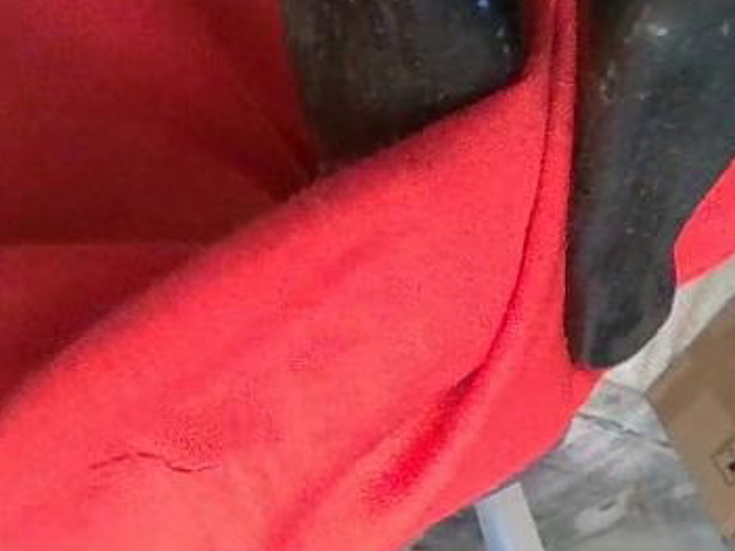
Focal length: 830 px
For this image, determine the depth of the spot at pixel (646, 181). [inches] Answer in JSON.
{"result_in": 2.4}

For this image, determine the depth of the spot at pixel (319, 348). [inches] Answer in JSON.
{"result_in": 2.6}

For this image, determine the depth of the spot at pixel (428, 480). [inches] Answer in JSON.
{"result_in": 3.1}

